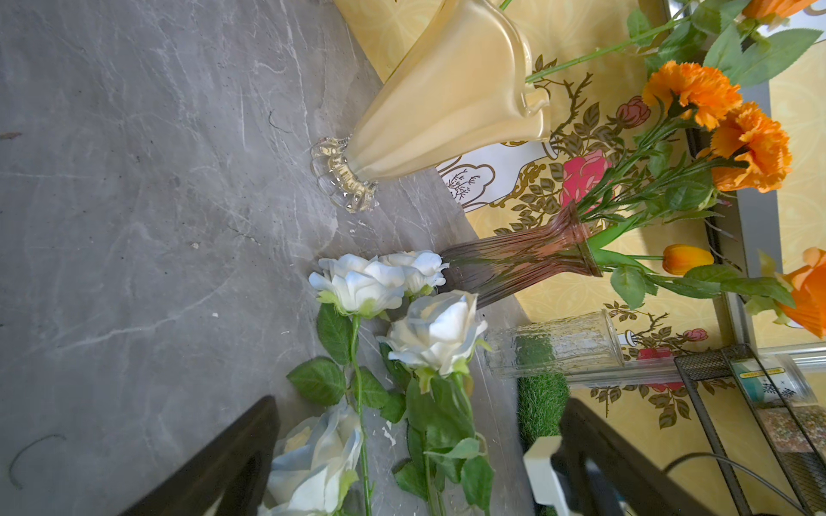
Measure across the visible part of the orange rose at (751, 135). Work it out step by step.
Actual size ~ 7.8 cm
Edge pixels: (751, 102), (751, 187)
Apparent size = 187 - 102 = 85 px
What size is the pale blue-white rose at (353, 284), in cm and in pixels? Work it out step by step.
Actual size ~ 9.0 cm
Edge pixels: (309, 278), (404, 292)
Apparent size = sqrt((404 - 309)**2 + (292 - 278)**2) = 96 px
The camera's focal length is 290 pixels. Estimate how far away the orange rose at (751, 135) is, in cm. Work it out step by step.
Depth = focal length * actual size / apparent size = 290 * 7.8 / 85 = 26.6 cm
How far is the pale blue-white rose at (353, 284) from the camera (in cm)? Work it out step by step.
Depth = focal length * actual size / apparent size = 290 * 9.0 / 96 = 27.2 cm
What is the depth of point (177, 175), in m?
0.218
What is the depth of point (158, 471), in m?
0.165
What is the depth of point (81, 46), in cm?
19.7
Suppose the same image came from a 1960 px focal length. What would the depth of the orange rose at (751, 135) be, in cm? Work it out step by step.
Depth = focal length * actual size / apparent size = 1960 * 7.8 / 85 = 179.9 cm
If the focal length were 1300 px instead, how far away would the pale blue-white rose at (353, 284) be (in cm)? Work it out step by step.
Depth = focal length * actual size / apparent size = 1300 * 9.0 / 96 = 121.9 cm
